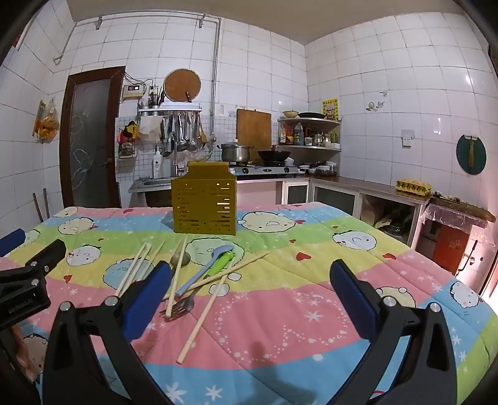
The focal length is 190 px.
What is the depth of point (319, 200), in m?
1.71
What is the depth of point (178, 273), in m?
0.28
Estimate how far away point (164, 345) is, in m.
0.14
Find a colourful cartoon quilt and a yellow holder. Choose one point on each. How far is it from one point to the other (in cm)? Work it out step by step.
Colourful cartoon quilt: at (277, 338), depth ≈ 16.3 cm
Yellow holder: at (204, 194), depth ≈ 42.5 cm
Gap across the image ≈ 20.6 cm
Depth gap = 42.5 - 16.3 = 26.2 cm
Total distance = √(gap across the image² + depth gap²) = √(20.6² + 26.2²) = 33.3 cm
